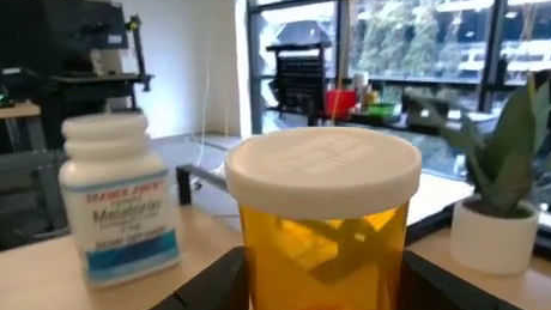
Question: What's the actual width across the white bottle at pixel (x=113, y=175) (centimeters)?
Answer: 5.0 cm

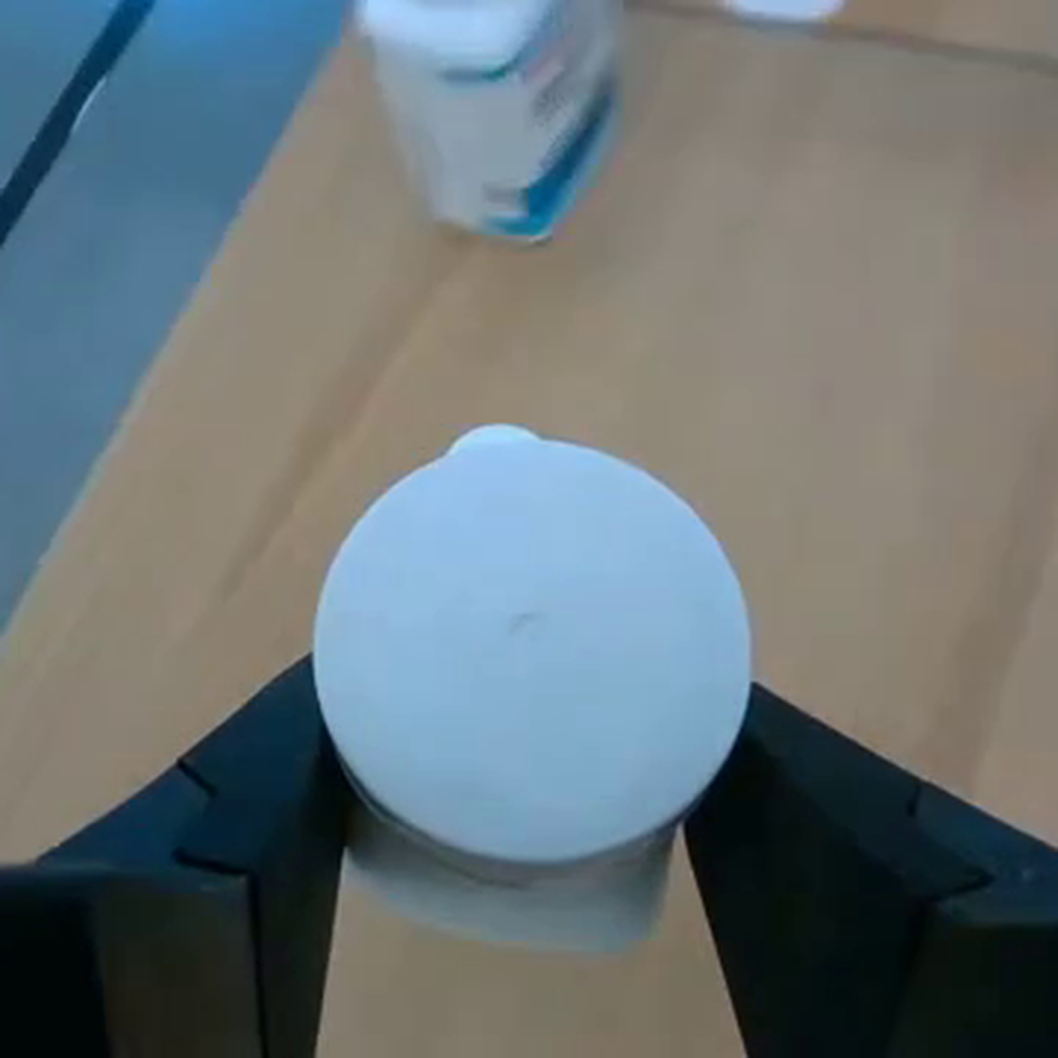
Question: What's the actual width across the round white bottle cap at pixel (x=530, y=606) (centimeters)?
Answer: 3.6 cm

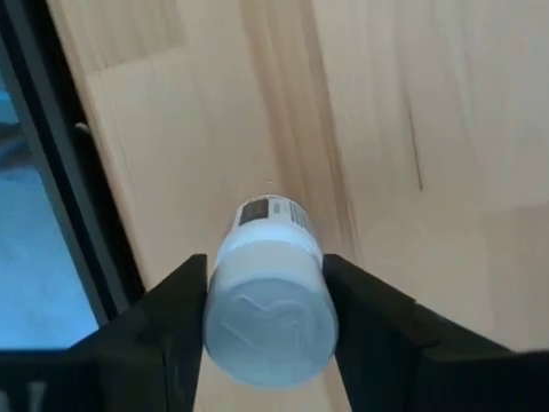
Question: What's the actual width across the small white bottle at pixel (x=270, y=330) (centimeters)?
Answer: 2.6 cm

